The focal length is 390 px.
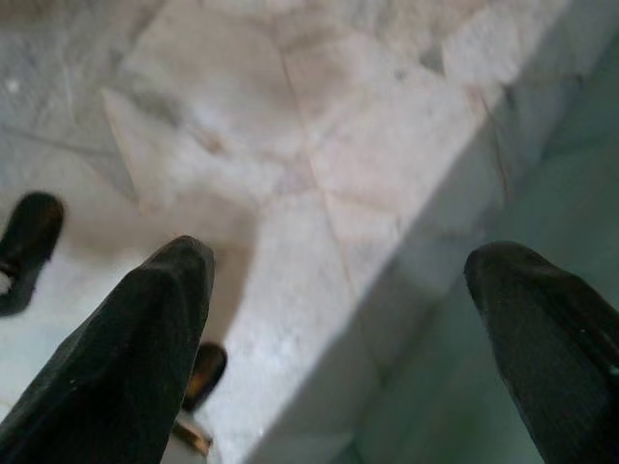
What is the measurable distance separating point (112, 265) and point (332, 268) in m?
0.36

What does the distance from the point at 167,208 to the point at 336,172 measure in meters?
0.29

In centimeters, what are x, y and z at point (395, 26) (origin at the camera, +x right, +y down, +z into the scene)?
(15.6, -37.5, 72.8)

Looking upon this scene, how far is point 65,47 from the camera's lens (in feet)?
2.05

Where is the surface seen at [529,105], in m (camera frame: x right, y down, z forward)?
(0.454, -0.255, 0.814)

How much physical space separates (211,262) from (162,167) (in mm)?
600

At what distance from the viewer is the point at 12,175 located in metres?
0.61

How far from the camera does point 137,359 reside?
2.38 inches

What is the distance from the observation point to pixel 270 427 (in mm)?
680

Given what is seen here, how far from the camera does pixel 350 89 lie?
27.85 inches

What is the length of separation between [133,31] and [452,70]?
1.889 feet

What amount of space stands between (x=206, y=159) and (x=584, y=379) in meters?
0.65

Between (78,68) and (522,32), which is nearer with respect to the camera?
(78,68)

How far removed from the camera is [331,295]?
27.50 inches

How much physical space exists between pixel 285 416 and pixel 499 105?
0.72 meters

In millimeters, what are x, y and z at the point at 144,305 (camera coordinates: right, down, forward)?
(-28, 13, 67)

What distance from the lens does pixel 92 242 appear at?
62.8 cm

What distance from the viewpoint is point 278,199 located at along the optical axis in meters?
0.68

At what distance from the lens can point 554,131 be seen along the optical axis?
0.83 meters

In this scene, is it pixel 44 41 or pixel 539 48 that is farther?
pixel 539 48

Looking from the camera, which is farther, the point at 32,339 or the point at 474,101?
the point at 474,101
